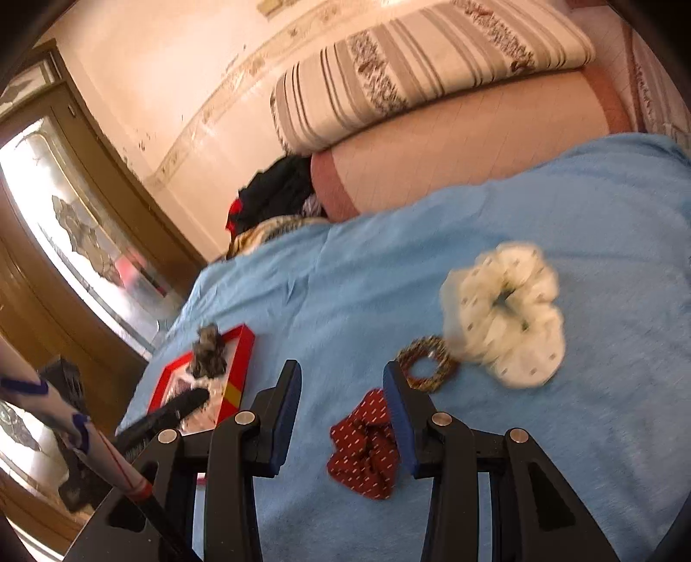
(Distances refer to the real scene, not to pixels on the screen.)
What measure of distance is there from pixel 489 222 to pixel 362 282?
0.653 feet

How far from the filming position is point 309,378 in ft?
0.977

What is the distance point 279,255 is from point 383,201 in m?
0.271

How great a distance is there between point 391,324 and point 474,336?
0.363ft

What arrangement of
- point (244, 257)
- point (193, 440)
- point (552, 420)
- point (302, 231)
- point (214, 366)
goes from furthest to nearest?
point (244, 257), point (302, 231), point (214, 366), point (552, 420), point (193, 440)

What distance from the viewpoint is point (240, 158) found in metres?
0.864

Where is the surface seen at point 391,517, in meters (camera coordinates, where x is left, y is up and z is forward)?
(-0.038, -0.163, 0.144)

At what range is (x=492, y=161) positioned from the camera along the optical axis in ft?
1.300

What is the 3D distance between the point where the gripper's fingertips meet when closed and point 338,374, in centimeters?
15.8

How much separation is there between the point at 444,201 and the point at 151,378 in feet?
2.691

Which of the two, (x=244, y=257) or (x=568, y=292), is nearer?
(x=568, y=292)

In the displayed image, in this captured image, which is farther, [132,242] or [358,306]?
[132,242]

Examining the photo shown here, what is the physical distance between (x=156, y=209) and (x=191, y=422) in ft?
3.904

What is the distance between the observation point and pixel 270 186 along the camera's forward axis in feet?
2.421

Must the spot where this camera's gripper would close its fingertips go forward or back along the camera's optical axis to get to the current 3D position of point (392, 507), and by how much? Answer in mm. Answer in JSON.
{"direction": "forward", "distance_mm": 21}

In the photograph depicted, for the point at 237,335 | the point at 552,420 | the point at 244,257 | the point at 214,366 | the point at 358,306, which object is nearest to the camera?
the point at 552,420

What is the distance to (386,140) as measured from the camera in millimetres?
462

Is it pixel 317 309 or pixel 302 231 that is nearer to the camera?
pixel 317 309

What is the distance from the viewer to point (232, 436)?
0.066 m

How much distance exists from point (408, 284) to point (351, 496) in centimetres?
23.9

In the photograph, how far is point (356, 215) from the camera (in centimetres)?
58.1

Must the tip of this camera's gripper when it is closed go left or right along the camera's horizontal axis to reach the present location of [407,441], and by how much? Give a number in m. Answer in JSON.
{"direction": "right", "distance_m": 0.020}

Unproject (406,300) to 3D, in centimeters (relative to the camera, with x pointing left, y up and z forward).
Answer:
(-7.5, -0.3, 29.9)

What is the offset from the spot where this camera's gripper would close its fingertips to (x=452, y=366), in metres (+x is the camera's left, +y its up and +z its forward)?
(-0.097, -0.024, 0.082)

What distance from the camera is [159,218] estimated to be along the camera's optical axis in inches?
40.79

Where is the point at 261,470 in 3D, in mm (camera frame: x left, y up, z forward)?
(23, -50, 63)

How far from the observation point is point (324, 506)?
0.566ft
